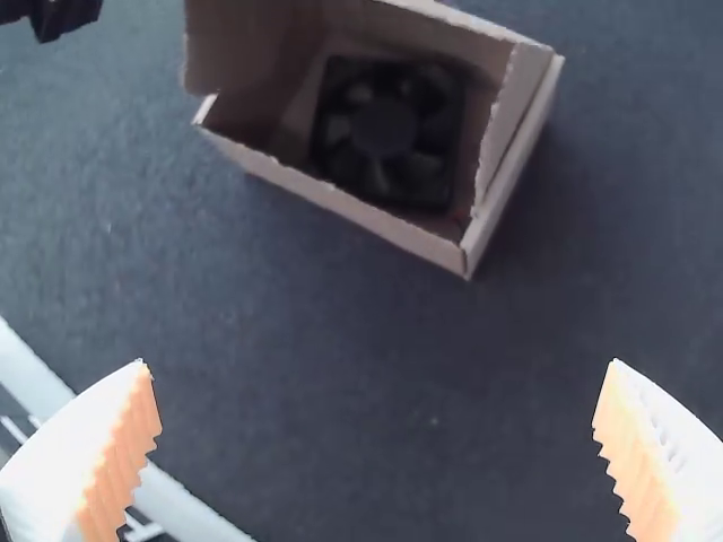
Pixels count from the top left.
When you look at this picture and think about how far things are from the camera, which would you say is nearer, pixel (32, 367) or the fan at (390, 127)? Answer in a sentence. Between pixel (32, 367) and the fan at (390, 127), the one more in the foreground is the fan at (390, 127).
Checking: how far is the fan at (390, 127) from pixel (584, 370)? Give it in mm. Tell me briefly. The distance from the fan at (390, 127) to pixel (584, 370) is 194mm.
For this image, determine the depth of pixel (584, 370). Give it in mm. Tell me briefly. Pixel (584, 370) lies at roughly 369mm from the camera.
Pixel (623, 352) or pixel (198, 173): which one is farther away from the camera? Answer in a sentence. Of pixel (623, 352) and pixel (198, 173), the camera is farther from pixel (198, 173).
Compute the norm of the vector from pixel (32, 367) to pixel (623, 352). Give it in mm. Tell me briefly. The Euclidean distance from pixel (32, 367) to pixel (623, 352) measures 440mm.
